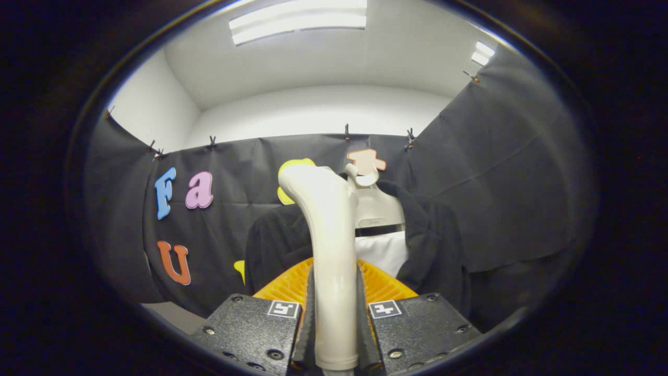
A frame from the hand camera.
Along the viewing direction, how far away is the spot at pixel <426, 163>? Reply in plain English.
Answer: The spot at pixel <426, 163> sits about 27.8 inches away.
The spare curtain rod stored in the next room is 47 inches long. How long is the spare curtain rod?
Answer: 47 inches
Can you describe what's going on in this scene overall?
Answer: A wide, fisheye-like view shows a gripper holding a smooth, pale object upright in front of a dark garment. Black sheeting covers the lower walls, with colourful letters on it, and bright lights shine from the white ceiling.
Please determine how far apart the dark garment @ <433, 245> and the spot at pixel <353, 105> are. Reply in plain English.
Answer: The distance is about 54.6 inches.
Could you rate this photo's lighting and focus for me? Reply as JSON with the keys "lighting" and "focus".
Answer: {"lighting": "bright overhead lights, with dark borders around the round view", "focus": "mostly clear"}
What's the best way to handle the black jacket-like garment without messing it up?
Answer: Lift it gently by its hanger or shoulders so the fabric doesn't crease or slip.
